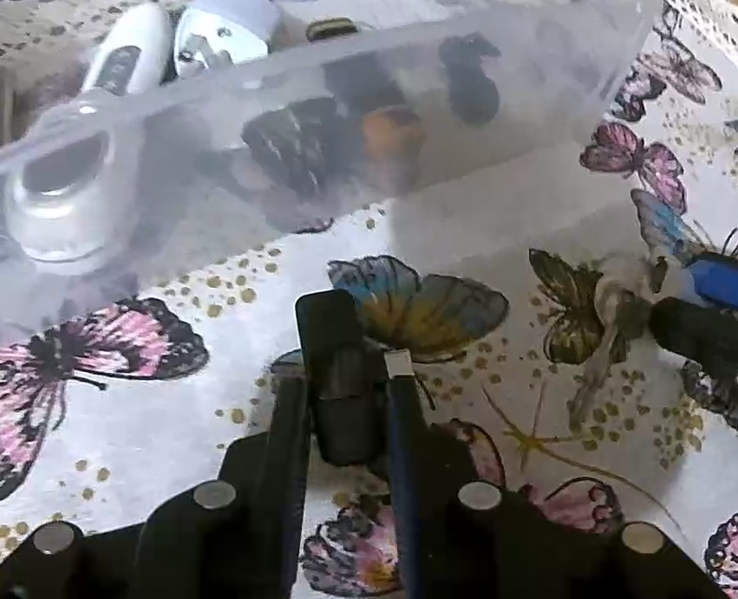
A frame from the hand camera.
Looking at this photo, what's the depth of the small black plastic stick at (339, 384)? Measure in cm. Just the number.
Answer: 12
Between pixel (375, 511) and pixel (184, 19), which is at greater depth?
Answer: pixel (184, 19)
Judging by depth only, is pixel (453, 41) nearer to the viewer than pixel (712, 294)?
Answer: Yes.
